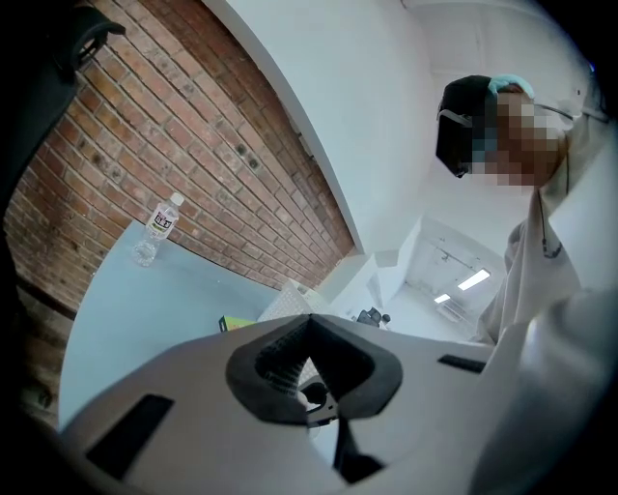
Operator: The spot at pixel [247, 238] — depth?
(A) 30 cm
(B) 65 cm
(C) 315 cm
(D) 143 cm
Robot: B
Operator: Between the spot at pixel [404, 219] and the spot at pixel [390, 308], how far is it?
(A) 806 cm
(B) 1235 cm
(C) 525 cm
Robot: C
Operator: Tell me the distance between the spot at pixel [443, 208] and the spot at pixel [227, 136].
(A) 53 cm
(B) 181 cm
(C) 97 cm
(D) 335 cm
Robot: B
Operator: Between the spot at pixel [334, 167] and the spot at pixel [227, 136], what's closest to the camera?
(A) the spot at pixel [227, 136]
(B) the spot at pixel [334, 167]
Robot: A
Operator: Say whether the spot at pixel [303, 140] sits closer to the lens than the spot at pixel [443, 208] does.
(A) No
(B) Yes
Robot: B
